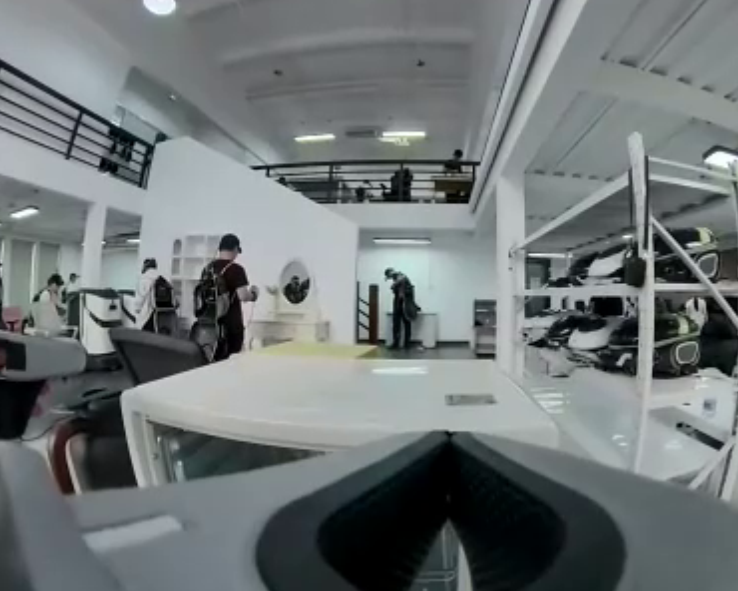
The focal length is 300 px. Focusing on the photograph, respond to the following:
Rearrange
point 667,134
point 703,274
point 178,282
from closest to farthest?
point 703,274 → point 667,134 → point 178,282

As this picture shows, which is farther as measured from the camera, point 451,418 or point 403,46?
point 403,46

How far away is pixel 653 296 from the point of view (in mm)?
703

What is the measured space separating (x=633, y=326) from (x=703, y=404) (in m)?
0.68

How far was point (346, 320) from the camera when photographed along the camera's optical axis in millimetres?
3970

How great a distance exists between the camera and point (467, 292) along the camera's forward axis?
562.2cm

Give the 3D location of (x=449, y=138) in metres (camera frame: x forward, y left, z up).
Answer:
(7.170, -1.948, 4.135)

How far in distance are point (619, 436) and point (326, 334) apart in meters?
3.34

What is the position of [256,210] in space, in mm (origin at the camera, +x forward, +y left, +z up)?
(4224, 1599, 1153)

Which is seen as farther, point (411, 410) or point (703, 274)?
point (703, 274)

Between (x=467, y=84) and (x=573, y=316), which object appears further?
(x=467, y=84)

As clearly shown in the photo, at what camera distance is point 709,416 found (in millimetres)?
850

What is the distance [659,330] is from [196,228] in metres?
5.27

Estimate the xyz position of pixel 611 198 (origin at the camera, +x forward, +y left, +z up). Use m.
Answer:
(0.958, -0.989, 0.415)

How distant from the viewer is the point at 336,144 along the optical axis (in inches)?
317.27

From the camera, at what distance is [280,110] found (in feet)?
22.93

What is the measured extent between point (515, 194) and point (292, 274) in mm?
2939

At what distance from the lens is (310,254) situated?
13.414ft

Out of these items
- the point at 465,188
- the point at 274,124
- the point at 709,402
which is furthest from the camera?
the point at 274,124

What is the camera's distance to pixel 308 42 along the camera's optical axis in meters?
4.89

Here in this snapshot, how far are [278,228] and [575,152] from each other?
3756mm

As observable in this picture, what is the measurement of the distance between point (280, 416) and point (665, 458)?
158.0 centimetres

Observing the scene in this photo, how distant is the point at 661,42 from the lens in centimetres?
86.3
